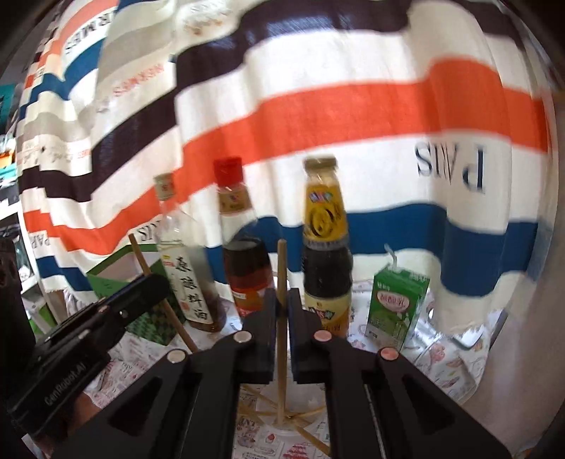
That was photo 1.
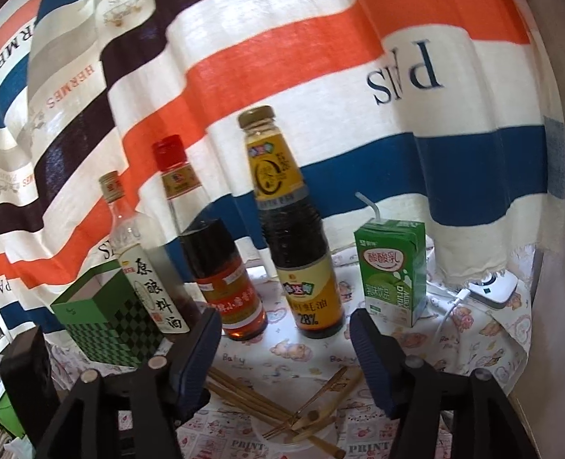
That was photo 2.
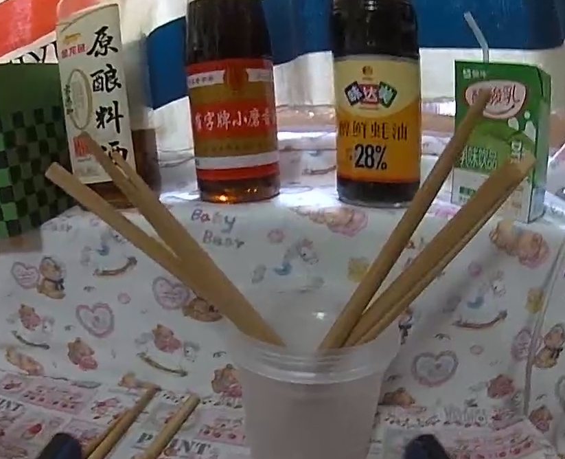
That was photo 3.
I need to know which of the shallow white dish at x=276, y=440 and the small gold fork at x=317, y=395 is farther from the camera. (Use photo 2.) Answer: small gold fork
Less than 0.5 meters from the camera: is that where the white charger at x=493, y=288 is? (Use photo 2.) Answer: yes
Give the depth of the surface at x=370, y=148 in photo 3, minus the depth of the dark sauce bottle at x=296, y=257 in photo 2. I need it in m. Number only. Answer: 0.036
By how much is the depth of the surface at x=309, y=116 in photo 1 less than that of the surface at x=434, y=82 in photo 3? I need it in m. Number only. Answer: 0.114
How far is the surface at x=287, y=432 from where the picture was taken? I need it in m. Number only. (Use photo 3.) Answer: 0.202
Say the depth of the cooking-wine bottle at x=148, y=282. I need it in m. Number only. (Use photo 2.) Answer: 0.281
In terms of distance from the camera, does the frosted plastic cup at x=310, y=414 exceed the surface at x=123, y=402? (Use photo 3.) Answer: no
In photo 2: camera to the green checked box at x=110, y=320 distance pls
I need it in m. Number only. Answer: 0.256
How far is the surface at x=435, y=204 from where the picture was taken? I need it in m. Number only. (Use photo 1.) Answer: 0.197
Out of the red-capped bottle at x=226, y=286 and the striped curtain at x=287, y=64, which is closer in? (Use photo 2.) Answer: striped curtain
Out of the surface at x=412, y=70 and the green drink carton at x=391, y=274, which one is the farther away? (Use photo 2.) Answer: green drink carton at x=391, y=274
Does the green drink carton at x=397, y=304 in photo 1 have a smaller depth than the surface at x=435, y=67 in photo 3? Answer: yes
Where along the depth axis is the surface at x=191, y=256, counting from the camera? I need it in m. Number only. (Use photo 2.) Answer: 0.266
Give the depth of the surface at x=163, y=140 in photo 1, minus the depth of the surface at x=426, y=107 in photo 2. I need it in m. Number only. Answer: 0.155
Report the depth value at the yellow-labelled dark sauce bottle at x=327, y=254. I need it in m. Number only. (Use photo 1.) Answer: 0.212
